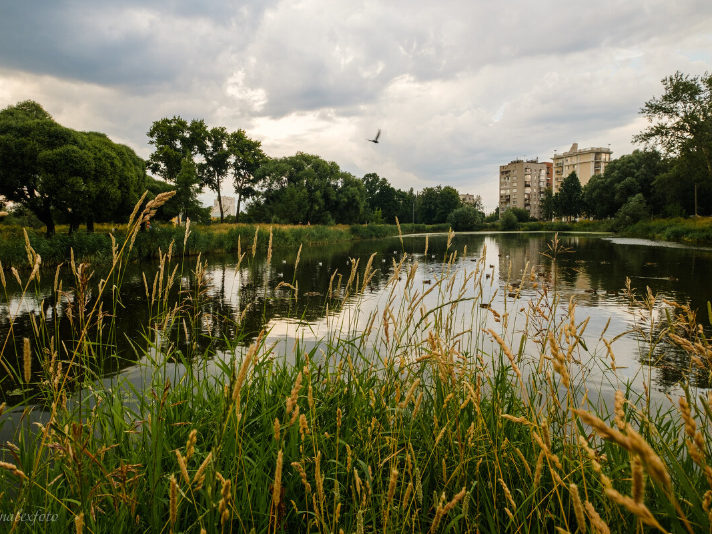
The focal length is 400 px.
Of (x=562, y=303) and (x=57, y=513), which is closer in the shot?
(x=57, y=513)

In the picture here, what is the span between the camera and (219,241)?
945 inches

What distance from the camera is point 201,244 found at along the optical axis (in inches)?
865

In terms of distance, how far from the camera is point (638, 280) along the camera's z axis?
12675mm

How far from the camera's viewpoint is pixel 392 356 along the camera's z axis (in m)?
2.92

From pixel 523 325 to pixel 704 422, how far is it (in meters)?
5.22

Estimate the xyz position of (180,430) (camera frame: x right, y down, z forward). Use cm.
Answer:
(-109, 101, 246)

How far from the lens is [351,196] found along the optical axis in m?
51.7

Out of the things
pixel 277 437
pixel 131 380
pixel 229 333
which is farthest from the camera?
pixel 229 333

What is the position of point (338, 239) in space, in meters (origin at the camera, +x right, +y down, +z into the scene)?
(-1.91, -2.85, 42.68)

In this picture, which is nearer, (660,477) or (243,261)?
(660,477)

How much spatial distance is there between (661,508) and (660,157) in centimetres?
6488

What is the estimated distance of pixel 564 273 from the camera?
49.7ft

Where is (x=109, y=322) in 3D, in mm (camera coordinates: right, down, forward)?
(-4923, 1099, 7863)

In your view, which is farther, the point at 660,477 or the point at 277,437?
the point at 277,437

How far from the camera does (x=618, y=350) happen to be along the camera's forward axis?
642 cm

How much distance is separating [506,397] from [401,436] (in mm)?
1276

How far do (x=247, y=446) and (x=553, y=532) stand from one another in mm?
1704

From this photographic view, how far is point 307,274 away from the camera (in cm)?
1559

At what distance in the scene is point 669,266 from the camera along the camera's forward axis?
1613 centimetres

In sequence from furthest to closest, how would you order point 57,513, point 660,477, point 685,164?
point 685,164
point 57,513
point 660,477

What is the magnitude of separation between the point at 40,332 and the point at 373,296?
23.1ft

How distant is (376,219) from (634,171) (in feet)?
114
